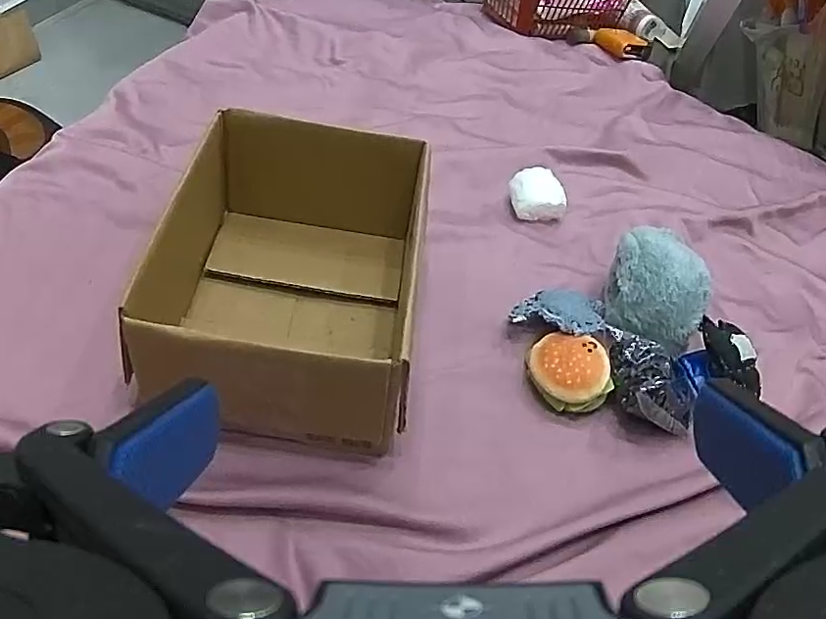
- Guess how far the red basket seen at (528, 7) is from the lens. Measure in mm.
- Roughly 890mm.
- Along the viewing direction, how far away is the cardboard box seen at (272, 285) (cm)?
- Roughly 50.6cm from the viewpoint.
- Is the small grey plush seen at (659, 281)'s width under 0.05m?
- no
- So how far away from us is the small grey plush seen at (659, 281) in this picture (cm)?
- Its depth is about 48.1cm.
